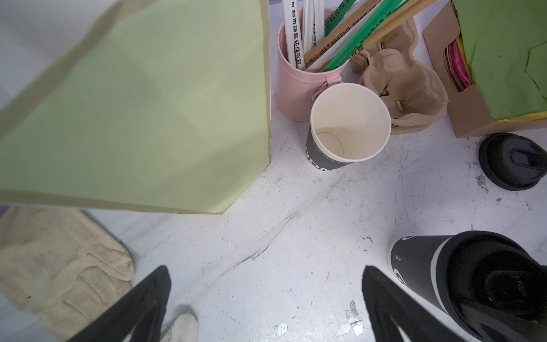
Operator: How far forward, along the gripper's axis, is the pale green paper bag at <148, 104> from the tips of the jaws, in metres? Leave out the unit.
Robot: 0.015
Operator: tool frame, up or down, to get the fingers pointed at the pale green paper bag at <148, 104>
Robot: up
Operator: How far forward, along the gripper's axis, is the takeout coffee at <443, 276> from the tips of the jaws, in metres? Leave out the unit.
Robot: 0.054
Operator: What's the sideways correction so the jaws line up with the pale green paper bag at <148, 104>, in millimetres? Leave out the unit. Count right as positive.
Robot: -45
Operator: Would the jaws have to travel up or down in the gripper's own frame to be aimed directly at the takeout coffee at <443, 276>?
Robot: down
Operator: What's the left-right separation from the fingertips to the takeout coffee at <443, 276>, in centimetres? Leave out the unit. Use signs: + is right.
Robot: 16.4
